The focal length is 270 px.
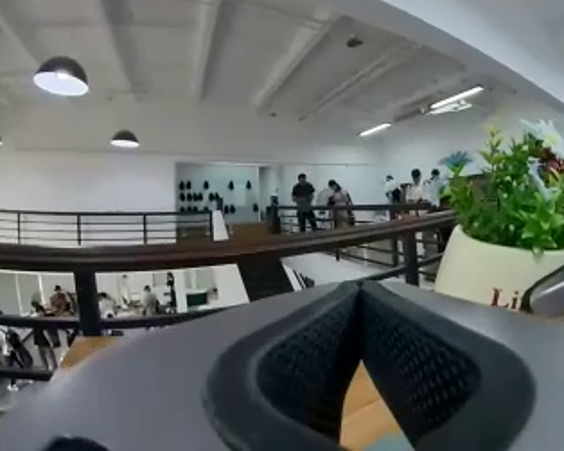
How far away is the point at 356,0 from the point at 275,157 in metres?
5.267

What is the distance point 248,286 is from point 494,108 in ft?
18.161

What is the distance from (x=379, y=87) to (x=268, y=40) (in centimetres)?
241.0

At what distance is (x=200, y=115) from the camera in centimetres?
566.8

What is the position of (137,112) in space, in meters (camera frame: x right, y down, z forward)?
(-3.108, -2.146, 5.270)

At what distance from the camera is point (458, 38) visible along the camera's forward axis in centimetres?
120.2

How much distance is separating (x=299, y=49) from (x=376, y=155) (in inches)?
138.53

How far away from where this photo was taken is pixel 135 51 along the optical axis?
150.03 inches

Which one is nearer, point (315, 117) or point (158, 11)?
point (158, 11)

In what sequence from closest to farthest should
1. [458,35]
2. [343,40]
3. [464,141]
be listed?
[458,35] → [343,40] → [464,141]

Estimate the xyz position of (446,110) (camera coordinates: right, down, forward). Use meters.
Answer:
(3.276, -2.241, 4.423)

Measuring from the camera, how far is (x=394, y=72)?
396.7 cm

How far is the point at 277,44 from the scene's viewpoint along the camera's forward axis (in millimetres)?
3722

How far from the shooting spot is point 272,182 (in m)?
6.287

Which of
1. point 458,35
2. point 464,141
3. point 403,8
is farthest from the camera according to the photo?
point 464,141

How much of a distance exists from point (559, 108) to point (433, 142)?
287.4cm

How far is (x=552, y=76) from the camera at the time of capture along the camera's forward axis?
188.7 centimetres

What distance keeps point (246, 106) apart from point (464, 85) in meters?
4.802

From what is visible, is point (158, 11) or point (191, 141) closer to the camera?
point (158, 11)

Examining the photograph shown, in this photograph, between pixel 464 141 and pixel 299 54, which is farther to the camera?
pixel 464 141

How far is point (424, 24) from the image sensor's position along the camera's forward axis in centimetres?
111.5

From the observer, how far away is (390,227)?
3.647ft

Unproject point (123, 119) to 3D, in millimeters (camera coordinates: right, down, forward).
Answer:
(-3366, -1956, 5205)
